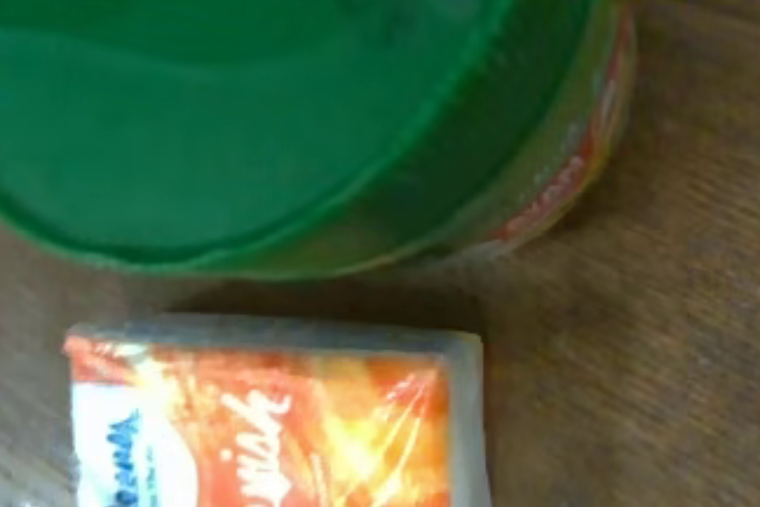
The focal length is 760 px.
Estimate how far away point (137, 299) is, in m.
0.164
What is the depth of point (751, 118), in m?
0.121
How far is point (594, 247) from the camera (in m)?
0.130
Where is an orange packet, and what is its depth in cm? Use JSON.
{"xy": [296, 426], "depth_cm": 12.0}
